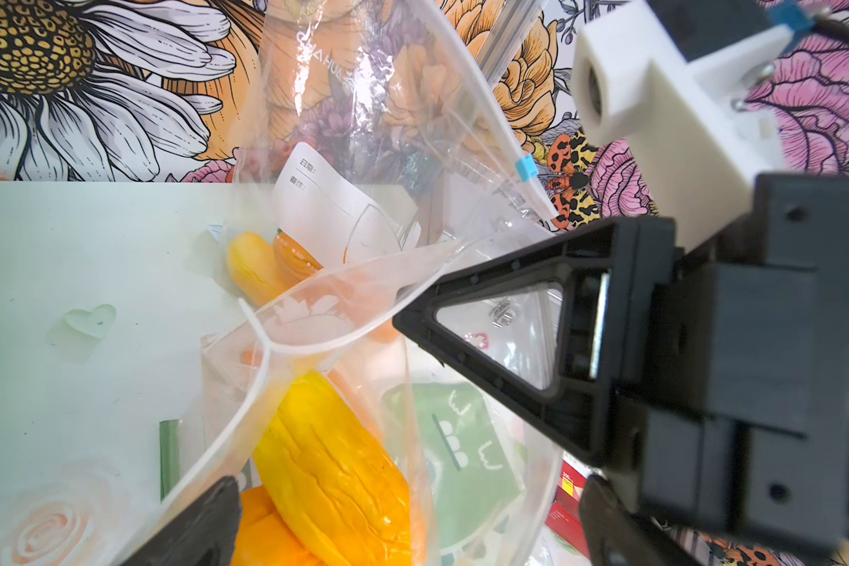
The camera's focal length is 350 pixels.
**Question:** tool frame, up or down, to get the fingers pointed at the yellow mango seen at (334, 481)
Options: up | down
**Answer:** down

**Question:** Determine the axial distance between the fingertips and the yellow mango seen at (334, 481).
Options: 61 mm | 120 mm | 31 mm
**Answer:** 61 mm

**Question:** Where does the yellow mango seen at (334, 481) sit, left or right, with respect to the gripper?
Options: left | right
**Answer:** left

